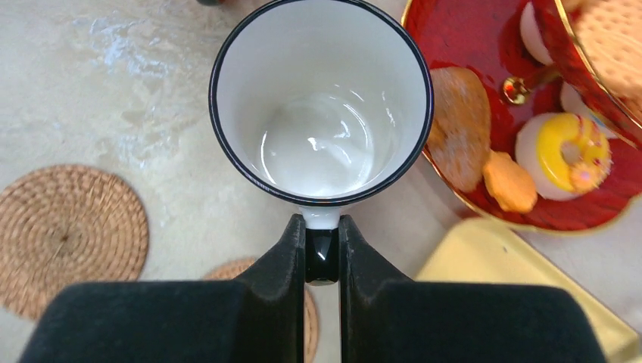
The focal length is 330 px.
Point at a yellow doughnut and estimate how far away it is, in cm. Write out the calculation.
Position in the image: (571, 143)
Edges: (572, 114), (572, 192)
Size in pixels = 192 − 114 = 78 px
Physical size ≈ 6.0 cm
Depth = focal length × physical size / size in pixels = 330 × 6.0 / 78 = 25.4 cm
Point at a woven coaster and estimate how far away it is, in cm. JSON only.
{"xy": [74, 236], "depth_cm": 22.4}
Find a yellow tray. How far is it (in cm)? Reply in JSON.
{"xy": [482, 253], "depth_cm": 25.9}
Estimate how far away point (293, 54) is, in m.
0.148
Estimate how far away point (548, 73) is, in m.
0.241
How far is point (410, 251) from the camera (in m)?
0.256
